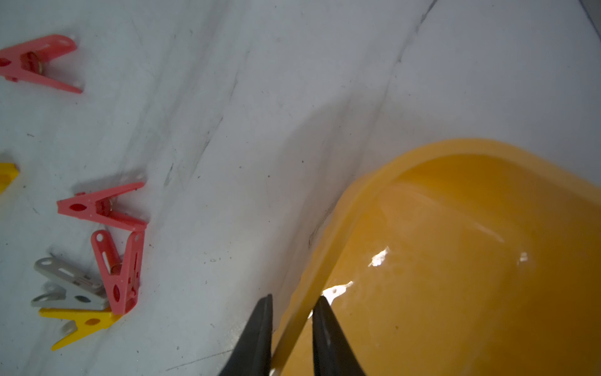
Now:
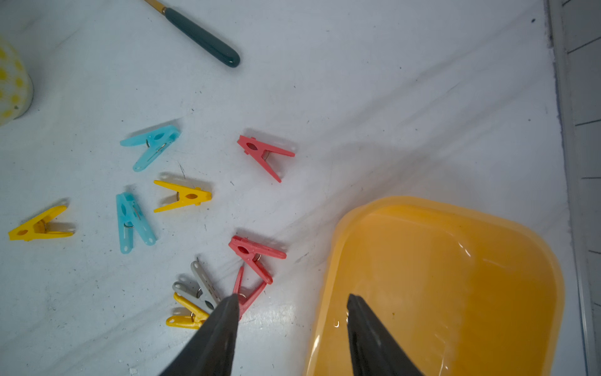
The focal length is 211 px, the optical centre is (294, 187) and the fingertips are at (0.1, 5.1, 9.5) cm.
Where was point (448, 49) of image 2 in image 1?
out of view
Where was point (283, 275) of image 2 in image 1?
[160, 212]
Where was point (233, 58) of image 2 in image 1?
out of view
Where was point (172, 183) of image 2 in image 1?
out of view
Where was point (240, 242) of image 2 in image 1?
[72, 199]
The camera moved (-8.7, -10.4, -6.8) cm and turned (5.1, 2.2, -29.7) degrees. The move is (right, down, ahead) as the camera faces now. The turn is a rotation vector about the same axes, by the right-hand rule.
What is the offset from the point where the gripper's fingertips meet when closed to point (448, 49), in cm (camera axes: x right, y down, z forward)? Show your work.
Same point in image 1: out of view, so can't triangulate
Depth ≈ 21.0 cm
Right of the camera ≈ 15.4 cm
Down from the camera ≈ -12.9 cm
Offset = (right, down, depth) − fingertips = (15.4, -12.9, 21.0) − (0.1, 5.1, 9.5) = (15.3, -18.0, 11.5) cm
Would closing now pinch that exact spot? no
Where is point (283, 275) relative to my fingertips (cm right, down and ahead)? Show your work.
Same point in image 1: (160, 212)
Lens distortion: small
Corrected for the turn = (160, 212) rotated by (-5.1, -2.2, 29.7) degrees = (149, 157)
Disparity in x = 149 − 283 = -134 px
Pixels from centre = 149 − 294 = -145 px
Depth = (focal length × move right − pixels from centre × move ahead) ÷ disparity = (211 × (-8.7) − (-145) × (-6.8)) ÷ (-134) = (-1835.7 − 986) ÷ (-134) = -2821.7 ÷ (-134) = 21.1 cm
Right of the camera ≈ -1.1 cm
Down from the camera ≈ 8.1 cm
Offset = (right, down, depth) − fingertips = (-1.1, 8.1, 21.1) − (0.1, 5.1, 9.5) = (-1.2, 3.0, 11.6) cm
Would closing now pinch that exact spot? no
